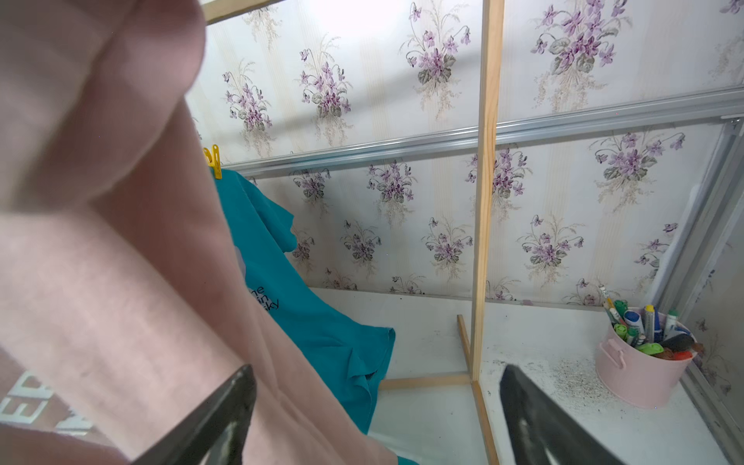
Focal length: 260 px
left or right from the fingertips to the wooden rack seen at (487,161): right
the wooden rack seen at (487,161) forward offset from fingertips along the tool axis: 22.8 cm
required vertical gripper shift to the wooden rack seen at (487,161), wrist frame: up: 2.4 cm
